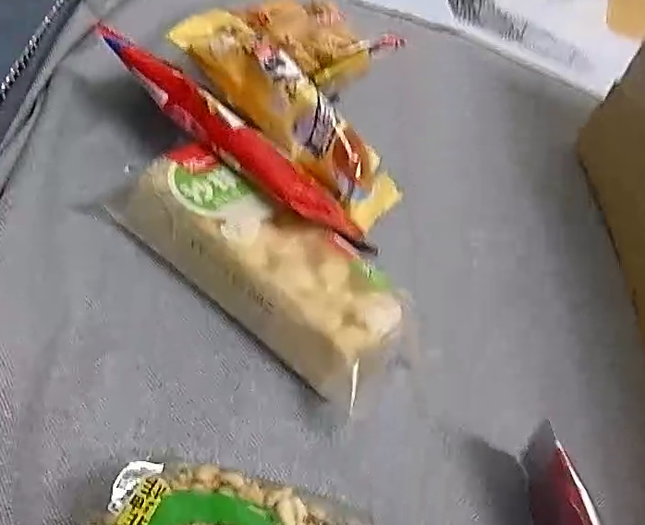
[INFO] depth to pixel 225,290: 227 millimeters
[INFO] viewer distance to pixel 68,71: 309 millimeters
[INFO] which farther pixel 122,335 or pixel 594,120: pixel 594,120
[INFO] pixel 411,18 or pixel 106,284 farther away: pixel 411,18
[INFO] pixel 168,82 observed depth: 262 millimeters
